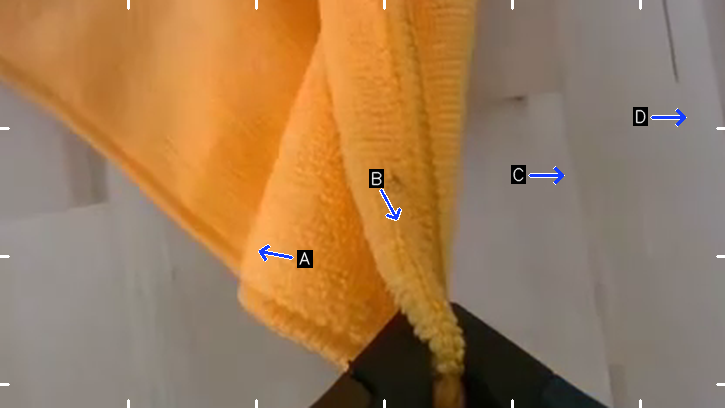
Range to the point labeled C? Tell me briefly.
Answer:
Estimated at 6.2 inches.
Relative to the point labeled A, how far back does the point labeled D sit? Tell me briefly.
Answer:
The gap is 1.1 inches.
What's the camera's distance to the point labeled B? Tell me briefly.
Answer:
It's roughly 4.1 inches from the lens.
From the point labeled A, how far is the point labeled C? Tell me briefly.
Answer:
3.4 inches or so.
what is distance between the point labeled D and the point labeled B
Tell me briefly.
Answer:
It comes to 4.2 inches.
